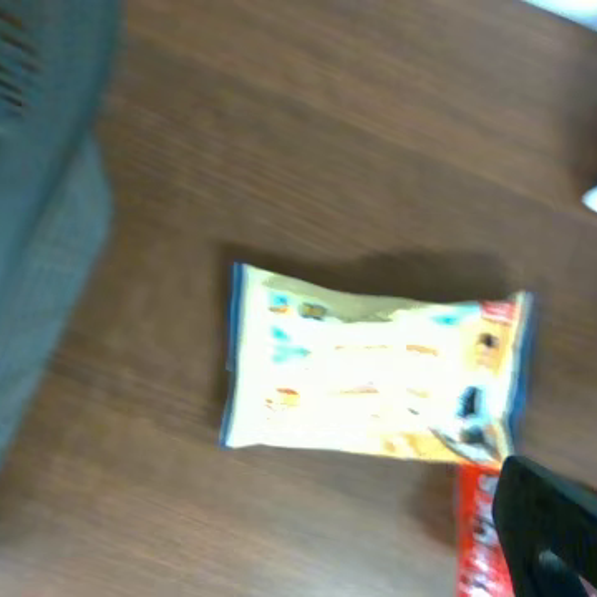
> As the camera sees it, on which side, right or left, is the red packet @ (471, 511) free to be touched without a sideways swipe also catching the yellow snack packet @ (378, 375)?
right
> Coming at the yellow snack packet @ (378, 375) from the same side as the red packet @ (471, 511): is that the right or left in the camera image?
right
